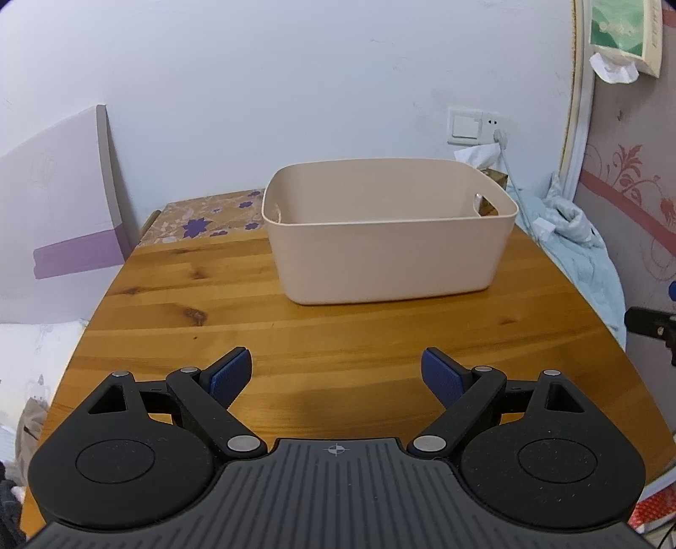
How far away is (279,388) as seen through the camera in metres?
0.286

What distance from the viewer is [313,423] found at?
25.7cm

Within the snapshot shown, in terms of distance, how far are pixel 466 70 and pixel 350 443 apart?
0.760 metres

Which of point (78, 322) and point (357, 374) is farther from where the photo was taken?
point (78, 322)

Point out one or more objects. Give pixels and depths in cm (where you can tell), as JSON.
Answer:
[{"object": "wooden table", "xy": [296, 338], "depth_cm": 33.8}, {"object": "purple-striped board", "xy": [59, 220]}, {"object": "beige plastic bin", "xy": [389, 249], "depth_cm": 31.1}, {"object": "floral box", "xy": [199, 222], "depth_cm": 57.6}]

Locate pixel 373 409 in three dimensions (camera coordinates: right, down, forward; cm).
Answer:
(3.3, 12.0, 26.6)

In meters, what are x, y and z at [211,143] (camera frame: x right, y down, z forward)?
(-0.276, -0.293, 0.609)

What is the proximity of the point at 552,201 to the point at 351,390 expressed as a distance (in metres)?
0.741

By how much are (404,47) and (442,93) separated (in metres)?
0.138

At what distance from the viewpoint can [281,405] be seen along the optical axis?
272mm

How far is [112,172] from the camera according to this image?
0.597 metres

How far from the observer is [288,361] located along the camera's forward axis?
0.312 meters

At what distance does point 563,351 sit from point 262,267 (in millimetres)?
415

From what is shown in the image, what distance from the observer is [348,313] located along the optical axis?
0.364 metres

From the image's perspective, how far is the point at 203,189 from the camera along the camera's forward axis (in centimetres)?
67.2

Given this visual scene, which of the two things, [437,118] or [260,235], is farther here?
[437,118]

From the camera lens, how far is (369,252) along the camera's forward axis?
0.312m

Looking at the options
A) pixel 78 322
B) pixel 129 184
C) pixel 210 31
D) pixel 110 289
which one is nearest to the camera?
pixel 110 289
